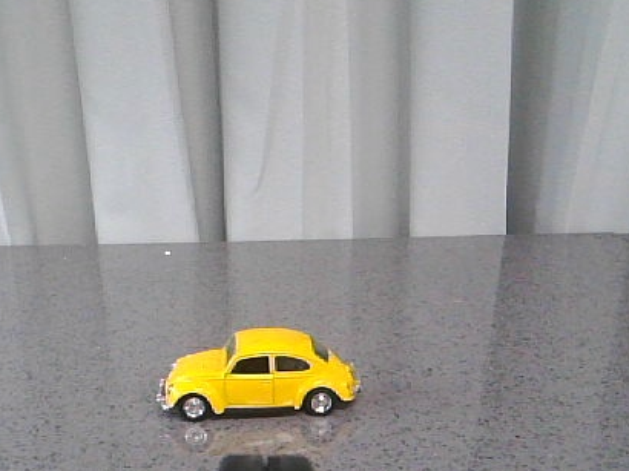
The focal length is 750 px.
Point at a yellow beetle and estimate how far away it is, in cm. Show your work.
Position in the image: (267, 367)
Edges: (168, 377), (353, 368)
Size in pixels = sqrt((353 - 168)^2 + (377 - 368)^2) = 185 px
True size ≈ 10.4 cm
Distance = focal length * true size / size in pixels = 750 * 10.4 / 185 = 42.2 cm
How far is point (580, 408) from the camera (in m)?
0.416
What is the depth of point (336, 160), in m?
0.723
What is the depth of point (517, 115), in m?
0.735
